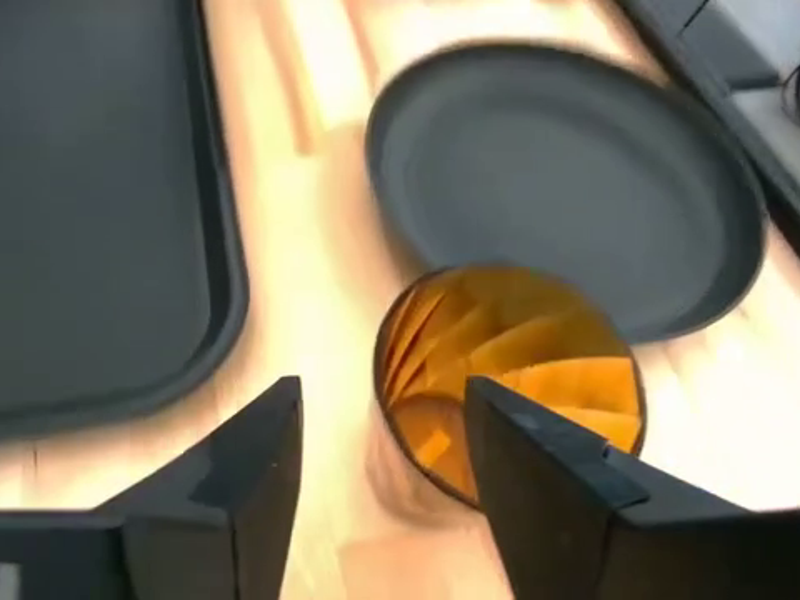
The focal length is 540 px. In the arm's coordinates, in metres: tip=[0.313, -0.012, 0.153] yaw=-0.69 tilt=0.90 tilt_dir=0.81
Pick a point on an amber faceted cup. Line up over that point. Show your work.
Amber faceted cup: pixel (494, 322)
Going straight down, the gripper lands at: (329, 523)
Offset right in the picture ≈ 0.053 m
Offset up in the picture ≈ 0.057 m
Picture right, in the arm's axes = (cos(yaw), sin(yaw)) = (cos(-0.69), sin(-0.69)) = (0.771, -0.637)
Picture up, in the arm's axes = (-sin(yaw), cos(yaw)) = (0.637, 0.771)
Move = offset right · picture right + offset up · picture up = 0.053 · (0.771, -0.637) + 0.057 · (0.637, 0.771) = (0.077, 0.010) m
New position = tip + move = (0.313, -0.012) + (0.077, 0.010) = (0.390, -0.002) m
Length of the move = √(0.077² + 0.010²) = 0.078 m
Already lined up (within 0.02 m)? 0.078 ≥ 0.02, so no
